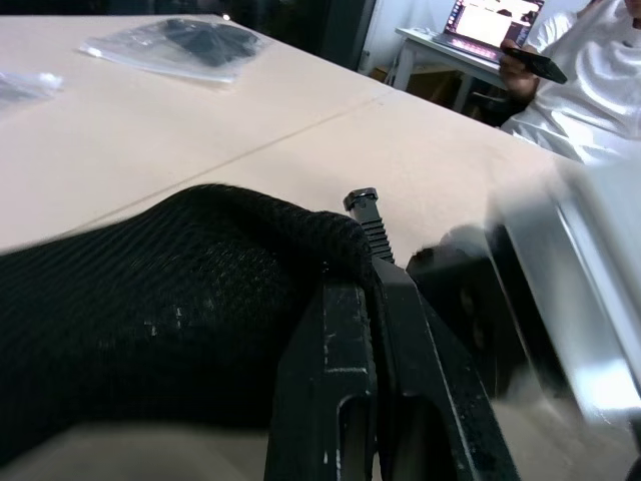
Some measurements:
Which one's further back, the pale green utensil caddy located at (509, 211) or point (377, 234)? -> I can't answer that: there isn't a pale green utensil caddy in the photo.
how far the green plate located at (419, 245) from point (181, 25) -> There isn't a green plate in this view.
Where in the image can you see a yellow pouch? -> The camera can't see the yellow pouch from here.
